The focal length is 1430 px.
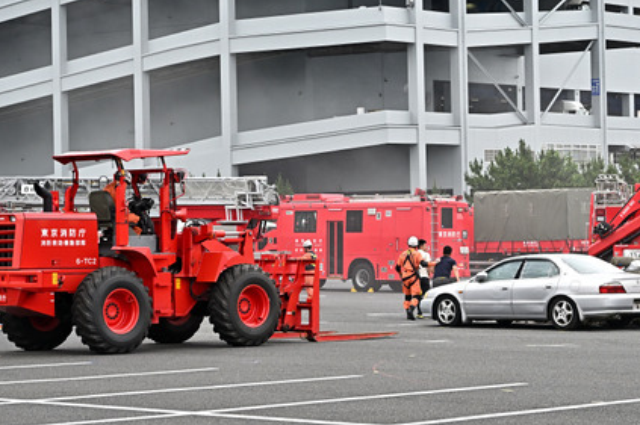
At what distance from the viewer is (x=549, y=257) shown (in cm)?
2518

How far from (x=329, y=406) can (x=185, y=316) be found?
8712mm

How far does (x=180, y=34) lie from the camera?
236 ft

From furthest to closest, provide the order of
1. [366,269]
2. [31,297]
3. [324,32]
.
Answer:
1. [324,32]
2. [366,269]
3. [31,297]

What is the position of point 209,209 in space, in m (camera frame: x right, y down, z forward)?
(-2.82, -0.08, 36.73)

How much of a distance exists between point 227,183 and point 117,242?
1698 centimetres

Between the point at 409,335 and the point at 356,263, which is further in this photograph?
the point at 356,263

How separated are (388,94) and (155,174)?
5330 centimetres

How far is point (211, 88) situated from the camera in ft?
249

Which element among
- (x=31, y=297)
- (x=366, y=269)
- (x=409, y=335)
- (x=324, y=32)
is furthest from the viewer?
(x=324, y=32)

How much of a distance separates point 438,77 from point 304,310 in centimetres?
5318

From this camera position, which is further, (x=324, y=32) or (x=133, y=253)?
(x=324, y=32)

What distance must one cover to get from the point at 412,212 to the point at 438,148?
87.6 feet

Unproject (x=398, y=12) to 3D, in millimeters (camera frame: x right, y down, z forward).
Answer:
(3775, -9594, 68529)

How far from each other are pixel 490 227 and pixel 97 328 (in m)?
32.2

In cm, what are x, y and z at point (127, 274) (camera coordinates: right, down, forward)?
(-263, 85, 1974)

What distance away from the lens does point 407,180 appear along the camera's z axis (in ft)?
235

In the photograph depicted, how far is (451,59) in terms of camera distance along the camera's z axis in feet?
234

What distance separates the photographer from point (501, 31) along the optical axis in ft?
236

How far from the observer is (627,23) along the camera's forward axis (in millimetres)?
77692

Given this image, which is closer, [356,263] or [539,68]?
[356,263]

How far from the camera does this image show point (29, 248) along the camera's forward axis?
19.5m

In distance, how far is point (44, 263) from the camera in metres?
19.5
